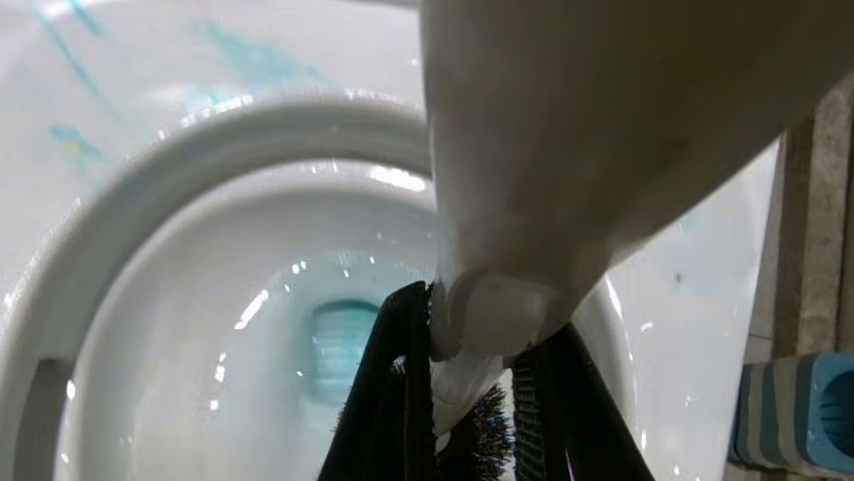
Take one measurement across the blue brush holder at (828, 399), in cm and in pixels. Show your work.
Real size: about 10.2 cm
Opposite edges: (824, 471), (832, 353)
Apparent size = sqrt((832 - 824)^2 + (471 - 353)^2) = 118 px
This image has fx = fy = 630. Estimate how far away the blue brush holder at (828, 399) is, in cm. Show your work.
Distance from the camera = focal length * real size / apparent size = 630 * 10.2 / 118 = 54.5 cm
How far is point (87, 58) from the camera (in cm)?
28.9
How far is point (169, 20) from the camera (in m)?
0.293
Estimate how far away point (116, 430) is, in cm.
36.1
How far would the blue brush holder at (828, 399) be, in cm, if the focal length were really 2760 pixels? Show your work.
Distance from the camera = focal length * real size / apparent size = 2760 * 10.2 / 118 = 238.6 cm
